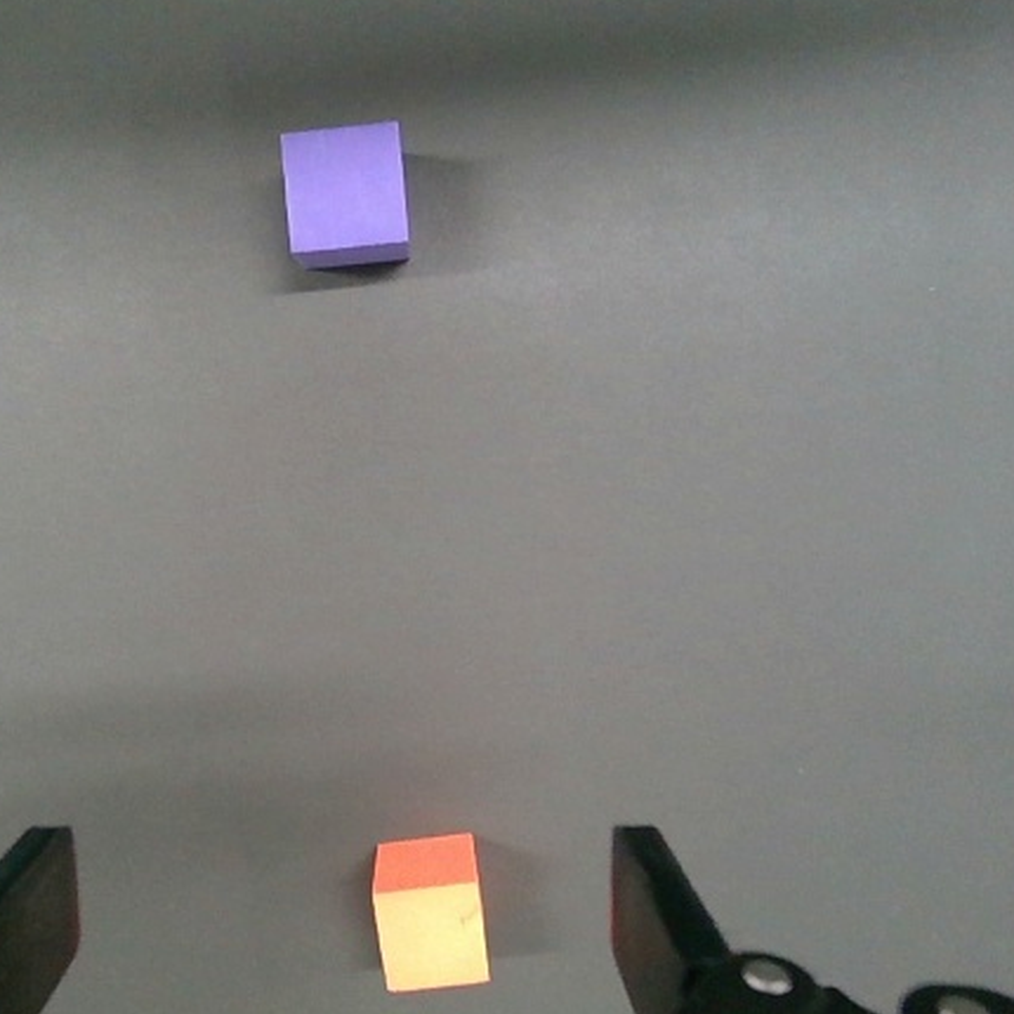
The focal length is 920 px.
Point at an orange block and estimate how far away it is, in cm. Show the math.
Pixel: (430, 911)
Edge pixels: (420, 837), (437, 989)
Apparent size = sqrt((437 - 420)^2 + (989 - 837)^2) = 153 px
Real size: about 8.5 cm
Distance from the camera = focal length * real size / apparent size = 920 * 8.5 / 153 = 51.1 cm
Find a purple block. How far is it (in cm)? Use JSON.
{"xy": [345, 189], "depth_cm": 46.0}
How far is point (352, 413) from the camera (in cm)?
53.4
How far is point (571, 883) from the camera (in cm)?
57.0
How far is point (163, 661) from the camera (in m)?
0.561
